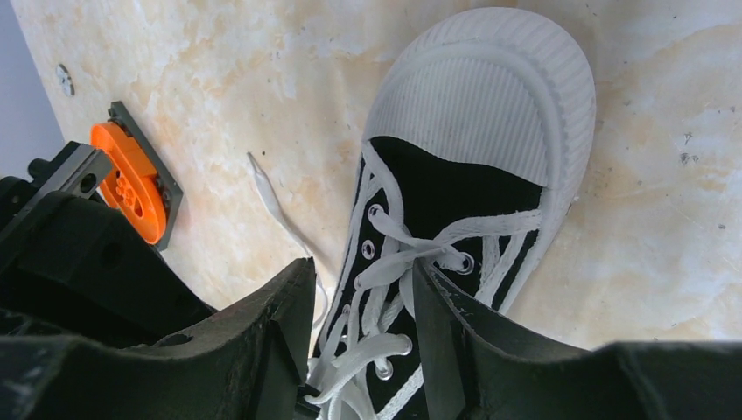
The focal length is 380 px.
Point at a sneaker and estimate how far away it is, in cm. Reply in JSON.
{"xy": [478, 136], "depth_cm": 12.9}
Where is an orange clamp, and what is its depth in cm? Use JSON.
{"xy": [129, 192], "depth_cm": 39.3}
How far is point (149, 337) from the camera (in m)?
0.11
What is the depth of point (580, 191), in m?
0.15
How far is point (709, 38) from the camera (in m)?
0.12
